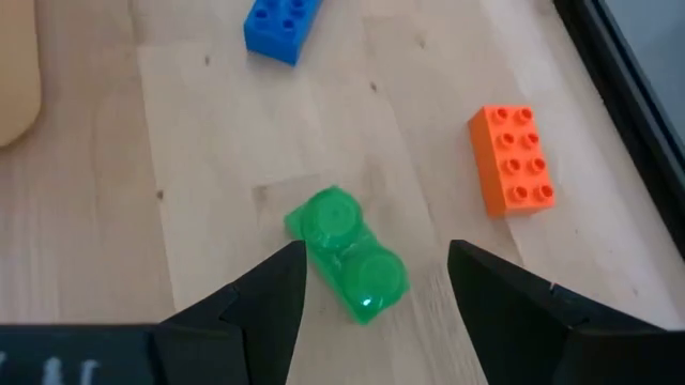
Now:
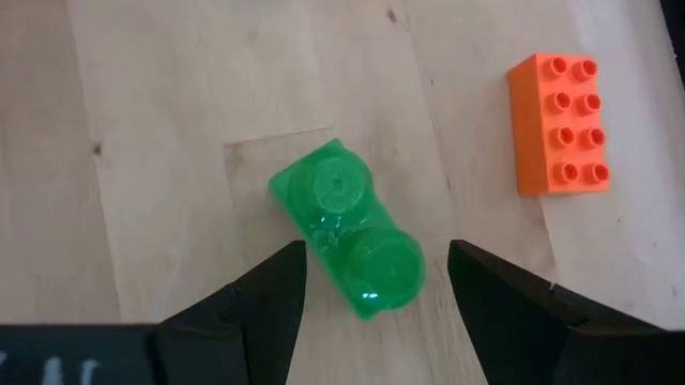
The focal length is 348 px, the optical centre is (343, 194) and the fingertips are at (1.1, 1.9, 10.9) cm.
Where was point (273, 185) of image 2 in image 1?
[289, 218]
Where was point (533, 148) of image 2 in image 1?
[491, 176]
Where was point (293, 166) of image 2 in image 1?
[304, 203]
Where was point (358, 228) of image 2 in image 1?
[353, 249]
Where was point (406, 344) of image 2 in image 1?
[405, 346]
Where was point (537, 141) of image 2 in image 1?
[494, 171]
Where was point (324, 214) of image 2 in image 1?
[327, 239]
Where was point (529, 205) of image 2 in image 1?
[497, 224]
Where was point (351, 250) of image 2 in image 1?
[349, 267]
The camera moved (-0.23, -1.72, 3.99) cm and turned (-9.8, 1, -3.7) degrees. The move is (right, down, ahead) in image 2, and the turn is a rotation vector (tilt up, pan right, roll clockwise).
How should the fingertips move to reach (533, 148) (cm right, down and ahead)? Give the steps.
Same point in image 1: (491, 176)
Lens distortion: small
Without the rotation = (491, 176) rotated by (9.8, -1, 3.7) degrees = (490, 125)
Disparity in x = 490 - 533 = -43 px
Pixels from centre = 490 - 343 = 147 px
Depth = (focal length · move right - pixels from centre · move ahead) / disparity = (348 · (-0.23) - 147 · 3.99) / (-43) = (-80.04 - 586.53) / (-43) = -666.57 / (-43) = 15.5 cm
Right of the camera = (x - centre x) · depth / focal length = (533 - 343) · 15.5 / 348 = 8.5 cm
Down from the camera = (y - centre y) · depth / focal length = (148 - 194) · 15.5 / 348 = -2.0 cm
Offset = (right, down, depth) - fingertips = (8.5, -2.0, 15.5) - (1.1, 1.9, 10.9) = (7.4, -3.9, 4.6) cm
Between the fingers? no
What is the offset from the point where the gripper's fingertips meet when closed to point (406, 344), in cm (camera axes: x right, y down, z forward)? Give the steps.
Same point in image 1: (405, 346)
Lens distortion: small
Without the rotation = (405, 346) rotated by (9.8, -1, 3.7) degrees = (388, 282)
Disparity in y = 282 - 344 = -62 px
Pixels from centre = 282 - 194 = 88 px
Depth = (focal length · move down - pixels from centre · move ahead) / disparity = (348 · (-1.72) - 88 · 3.99) / (-62) = (-598.56 - 351.12) / (-62) = -949.68 / (-62) = 15.3 cm
Right of the camera = (x - centre x) · depth / focal length = (406 - 343) · 15.3 / 348 = 2.8 cm
Down from the camera = (y - centre y) · depth / focal length = (344 - 194) · 15.3 / 348 = 6.6 cm
Offset = (right, down, depth) - fingertips = (2.8, 6.6, 15.3) - (1.1, 1.9, 10.9) = (1.7, 4.7, 4.4) cm
Between the fingers? no
